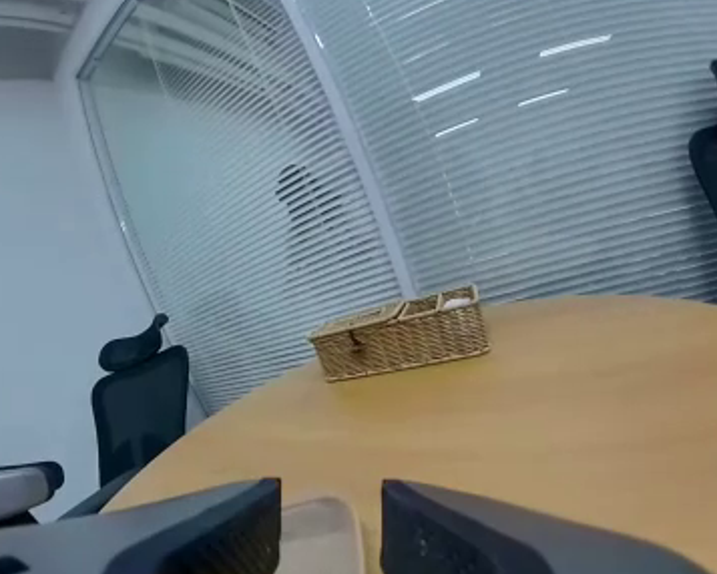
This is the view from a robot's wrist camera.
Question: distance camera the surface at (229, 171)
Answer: 91.2 cm

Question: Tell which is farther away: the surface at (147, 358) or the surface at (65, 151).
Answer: the surface at (65, 151)

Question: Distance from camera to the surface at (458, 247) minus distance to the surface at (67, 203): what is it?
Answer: -30.7 cm

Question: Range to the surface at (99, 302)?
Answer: 107.7 cm

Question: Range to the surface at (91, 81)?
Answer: 107.6 cm

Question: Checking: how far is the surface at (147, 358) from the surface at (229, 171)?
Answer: 71.5 cm

